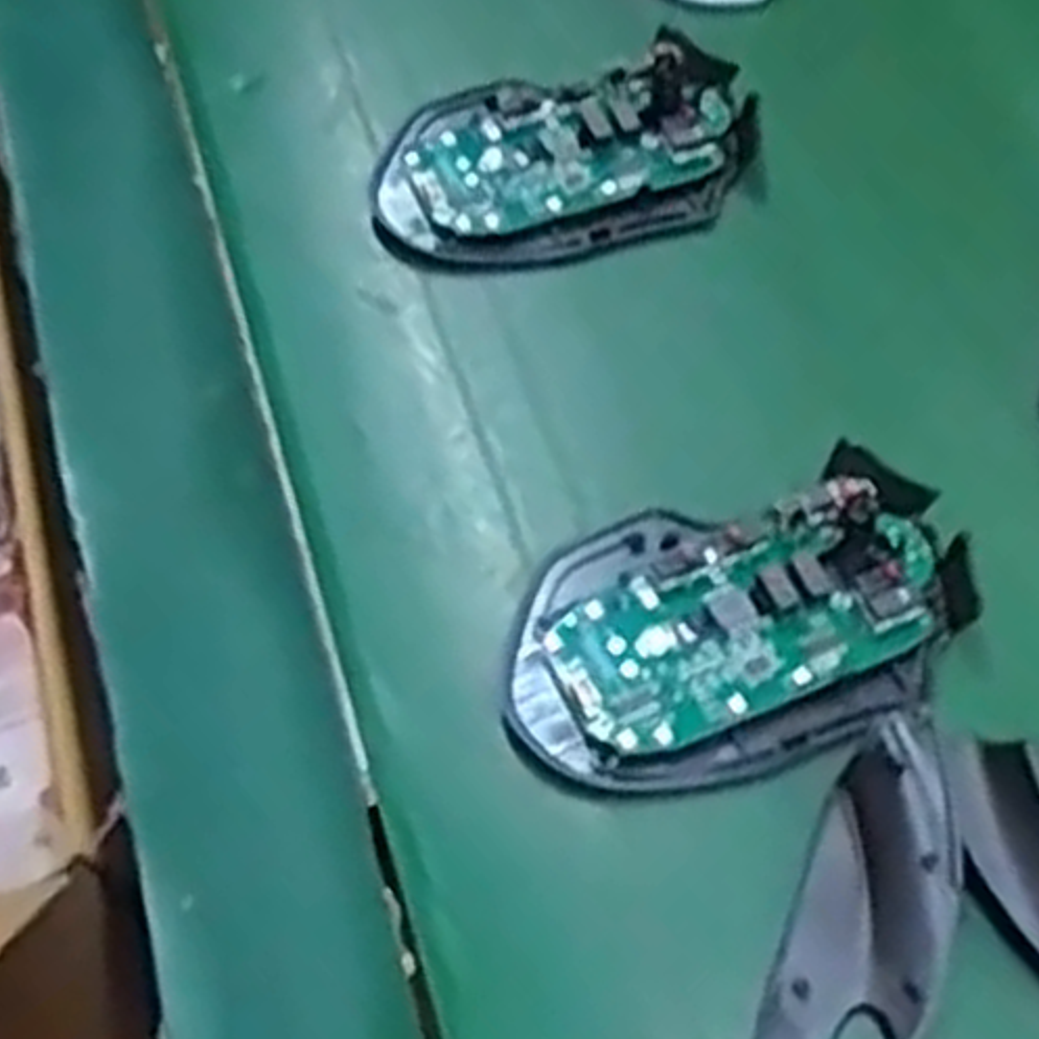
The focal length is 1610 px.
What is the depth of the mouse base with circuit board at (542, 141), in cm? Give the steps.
Edge pixels: (371, 223), (757, 103)
Physical size: about 12.0 cm
Size in pixels = sqrt((757 - 371)^2 + (223 - 103)^2) = 404 px
Distance from the camera = focal length * physical size / size in pixels = 1610 * 12.0 / 404 = 47.8 cm
